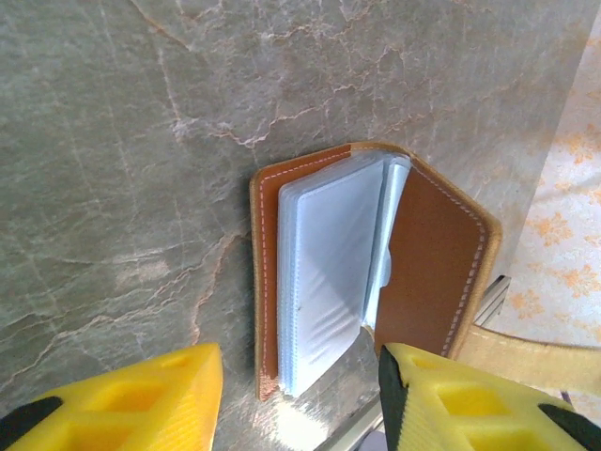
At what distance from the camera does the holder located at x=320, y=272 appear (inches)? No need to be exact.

Around 6 in

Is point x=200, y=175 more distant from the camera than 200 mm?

Nope

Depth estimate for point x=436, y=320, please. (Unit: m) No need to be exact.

Around 0.14 m

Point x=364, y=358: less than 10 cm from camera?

Nope

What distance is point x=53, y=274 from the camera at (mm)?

Around 87 mm

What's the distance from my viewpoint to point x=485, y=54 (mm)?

Around 243 mm

